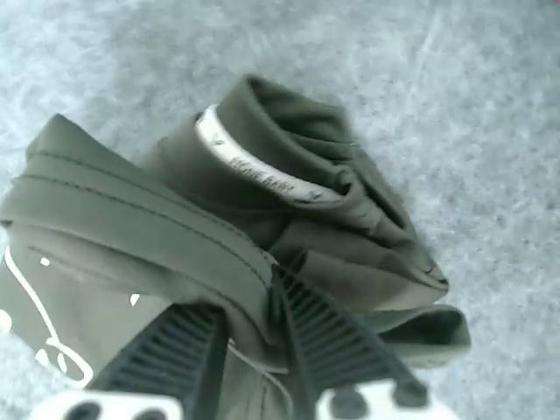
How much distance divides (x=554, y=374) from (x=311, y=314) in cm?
18.0

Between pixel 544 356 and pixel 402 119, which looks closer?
pixel 402 119

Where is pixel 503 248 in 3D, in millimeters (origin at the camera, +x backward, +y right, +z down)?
(-196, 111, 18)

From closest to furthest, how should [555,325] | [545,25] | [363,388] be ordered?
[363,388] < [545,25] < [555,325]

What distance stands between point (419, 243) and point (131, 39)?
0.533 feet

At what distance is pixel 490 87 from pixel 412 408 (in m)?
0.16

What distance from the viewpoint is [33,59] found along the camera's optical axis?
0.586 feet

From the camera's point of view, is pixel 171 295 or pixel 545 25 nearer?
pixel 171 295

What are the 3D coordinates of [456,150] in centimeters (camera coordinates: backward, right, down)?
(-18.7, 8.4, -2.9)

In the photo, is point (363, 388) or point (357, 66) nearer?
point (363, 388)

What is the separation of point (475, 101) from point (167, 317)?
0.17 meters

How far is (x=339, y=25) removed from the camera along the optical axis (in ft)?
0.58

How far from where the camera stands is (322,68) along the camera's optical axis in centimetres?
18.1

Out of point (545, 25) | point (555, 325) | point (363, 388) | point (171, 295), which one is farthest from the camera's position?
point (555, 325)

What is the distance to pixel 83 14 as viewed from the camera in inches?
6.92

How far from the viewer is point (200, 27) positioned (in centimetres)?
17.8

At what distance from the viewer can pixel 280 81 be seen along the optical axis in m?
0.18

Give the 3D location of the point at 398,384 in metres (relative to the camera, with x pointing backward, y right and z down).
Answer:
(-0.080, 0.024, 0.035)

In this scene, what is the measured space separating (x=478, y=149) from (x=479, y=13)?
60mm

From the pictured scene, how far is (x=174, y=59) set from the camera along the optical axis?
0.18m

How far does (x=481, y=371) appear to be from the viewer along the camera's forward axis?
0.21 meters

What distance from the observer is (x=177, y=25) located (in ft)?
0.58

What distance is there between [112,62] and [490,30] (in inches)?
6.75
